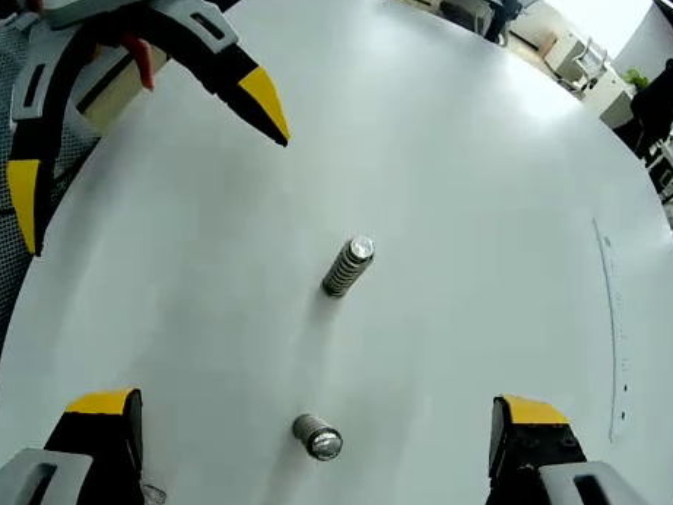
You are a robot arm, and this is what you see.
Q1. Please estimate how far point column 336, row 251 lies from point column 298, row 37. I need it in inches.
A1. Approximately 11.9 inches.

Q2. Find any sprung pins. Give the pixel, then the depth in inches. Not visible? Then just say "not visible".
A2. column 316, row 435, 4.4 inches

